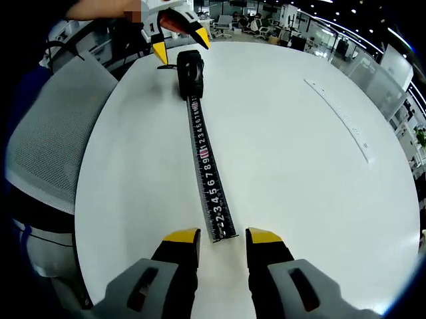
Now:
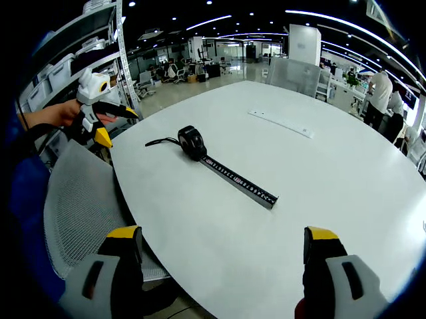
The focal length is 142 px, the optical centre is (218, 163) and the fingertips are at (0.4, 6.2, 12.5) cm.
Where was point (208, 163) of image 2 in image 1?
[192, 107]
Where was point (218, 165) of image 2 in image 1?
[200, 115]
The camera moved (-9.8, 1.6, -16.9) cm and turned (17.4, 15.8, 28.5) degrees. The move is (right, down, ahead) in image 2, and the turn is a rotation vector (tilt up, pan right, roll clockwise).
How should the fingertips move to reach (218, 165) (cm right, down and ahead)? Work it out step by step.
Same point in image 1: (200, 115)
Lens distortion: small
Without the rotation = (200, 115) rotated by (-17.4, -15.8, -28.5) degrees = (149, 181)
Parallax in x = 149 - 218 = -69 px
Pixels from centre = 149 - 218 = -69 px
Depth = (focal length * move right - pixels from centre * move ahead) / parallax = (142 * (-9.8) - (-69) * (-16.9)) / (-69) = (-1391.6 - 1166.1) / (-69) = -2557.7 / (-69) = 37.1 cm
Right of the camera = (x - centre x) * depth / focal length = (218 - 218) * 37.1 / 142 = 0.0 cm
Down from the camera = (y - centre y) * depth / focal length = (165 - 163) * 37.1 / 142 = 0.5 cm
Offset = (right, down, depth) - fingertips = (0.0, 0.5, 37.1) - (0.4, 6.2, 12.5) = (-0.4, -5.7, 24.6) cm
Would the fingertips close on that exact spot? no
